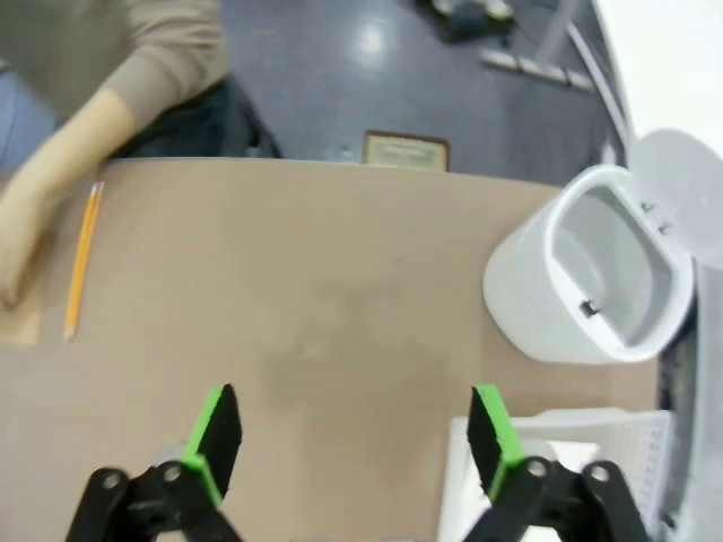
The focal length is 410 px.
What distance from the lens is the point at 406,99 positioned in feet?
4.562

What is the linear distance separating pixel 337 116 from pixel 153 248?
1.137 metres

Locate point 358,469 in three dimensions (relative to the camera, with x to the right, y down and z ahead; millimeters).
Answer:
(-3, 171, 345)

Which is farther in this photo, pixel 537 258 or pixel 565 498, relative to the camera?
pixel 537 258

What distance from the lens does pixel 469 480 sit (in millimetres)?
340

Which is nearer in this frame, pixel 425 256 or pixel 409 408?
pixel 409 408

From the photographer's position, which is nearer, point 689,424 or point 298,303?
point 298,303

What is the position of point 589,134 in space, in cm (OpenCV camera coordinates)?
(91.3, -58.3, 140.3)

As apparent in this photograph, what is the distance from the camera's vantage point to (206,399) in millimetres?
352

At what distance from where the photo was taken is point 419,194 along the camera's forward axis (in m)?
0.391

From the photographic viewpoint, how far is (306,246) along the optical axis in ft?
1.244

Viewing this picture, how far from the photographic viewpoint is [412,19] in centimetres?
146.6

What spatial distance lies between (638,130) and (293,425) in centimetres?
54.1

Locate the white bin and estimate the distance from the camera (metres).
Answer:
[588,277], 0.377 metres

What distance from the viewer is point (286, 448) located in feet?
1.138

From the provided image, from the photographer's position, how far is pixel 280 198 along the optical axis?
1.269 ft

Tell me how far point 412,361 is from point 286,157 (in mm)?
1123

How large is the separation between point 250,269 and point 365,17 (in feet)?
5.039
